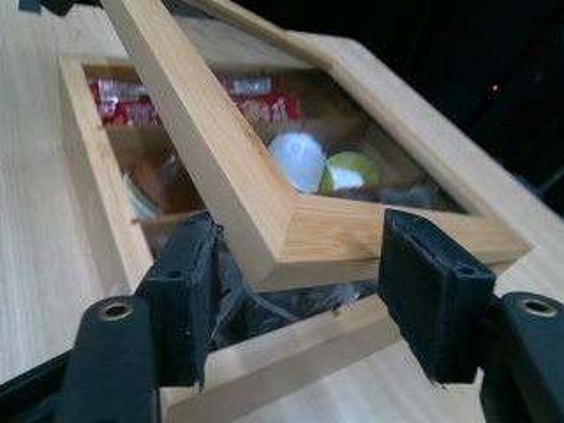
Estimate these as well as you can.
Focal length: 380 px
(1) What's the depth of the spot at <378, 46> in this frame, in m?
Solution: 1.579
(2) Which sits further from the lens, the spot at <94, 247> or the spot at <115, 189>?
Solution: spot at <94, 247>
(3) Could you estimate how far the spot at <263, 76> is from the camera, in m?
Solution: 0.315
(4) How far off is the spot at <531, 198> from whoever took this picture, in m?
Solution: 0.487
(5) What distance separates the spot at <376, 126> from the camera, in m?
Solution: 0.314
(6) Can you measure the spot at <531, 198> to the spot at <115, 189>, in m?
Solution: 0.497
